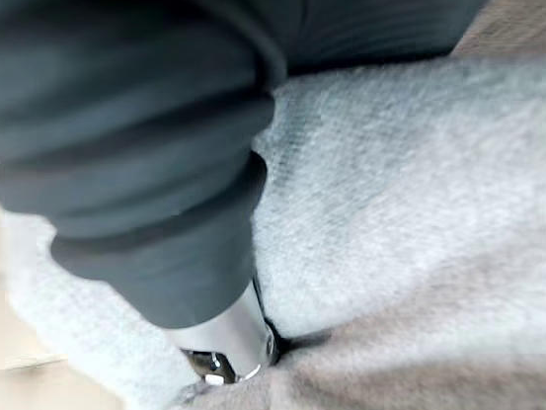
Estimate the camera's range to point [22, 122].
7.5 cm

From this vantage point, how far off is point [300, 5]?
6.8 cm

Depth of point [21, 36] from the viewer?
7.7 cm

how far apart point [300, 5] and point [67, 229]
9.0 cm

